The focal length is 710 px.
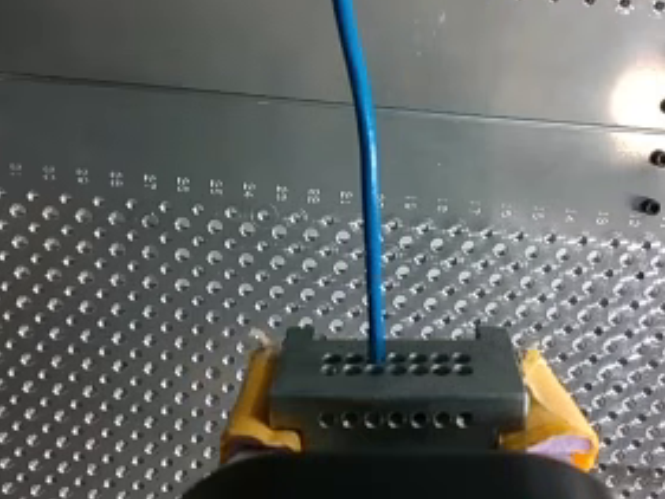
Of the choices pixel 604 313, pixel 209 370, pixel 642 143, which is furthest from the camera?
pixel 209 370

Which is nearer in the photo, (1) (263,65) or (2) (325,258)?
(1) (263,65)

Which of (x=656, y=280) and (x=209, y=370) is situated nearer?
(x=656, y=280)

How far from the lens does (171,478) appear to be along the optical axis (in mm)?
504

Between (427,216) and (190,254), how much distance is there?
15.1cm

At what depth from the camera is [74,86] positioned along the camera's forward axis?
43.5 centimetres

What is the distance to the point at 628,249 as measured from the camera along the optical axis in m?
0.44

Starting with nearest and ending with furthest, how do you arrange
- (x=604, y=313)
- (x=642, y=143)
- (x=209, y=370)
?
(x=642, y=143) → (x=604, y=313) → (x=209, y=370)

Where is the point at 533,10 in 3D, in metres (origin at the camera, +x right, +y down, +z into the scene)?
(0.114, -0.136, 0.404)

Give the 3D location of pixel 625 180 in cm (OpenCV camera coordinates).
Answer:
(17.9, -4.2, 42.7)

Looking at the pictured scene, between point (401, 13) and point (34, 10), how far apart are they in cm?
20.8

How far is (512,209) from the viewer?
0.44m

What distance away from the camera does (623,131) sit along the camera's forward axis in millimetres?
421

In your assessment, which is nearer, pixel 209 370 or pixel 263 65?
pixel 263 65

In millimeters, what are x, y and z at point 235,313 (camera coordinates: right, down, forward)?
(-63, 42, 467)

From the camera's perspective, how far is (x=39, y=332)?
1.571 ft

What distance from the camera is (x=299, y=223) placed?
0.45m

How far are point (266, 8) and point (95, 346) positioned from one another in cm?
24.1

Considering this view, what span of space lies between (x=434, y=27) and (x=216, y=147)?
0.481 ft

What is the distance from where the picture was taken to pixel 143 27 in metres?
0.42

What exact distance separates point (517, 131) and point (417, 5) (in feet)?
0.30

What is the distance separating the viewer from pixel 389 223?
44.4 cm

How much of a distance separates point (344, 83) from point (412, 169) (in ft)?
0.21
